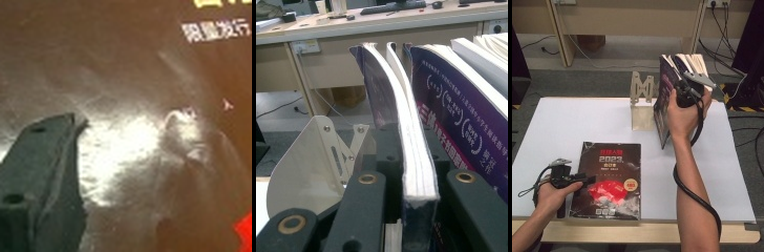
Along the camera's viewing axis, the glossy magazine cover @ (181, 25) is 14.7 cm out.
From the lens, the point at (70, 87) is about 12.4 cm away.
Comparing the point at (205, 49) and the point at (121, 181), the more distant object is the point at (205, 49).
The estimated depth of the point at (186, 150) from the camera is 13.0 cm.
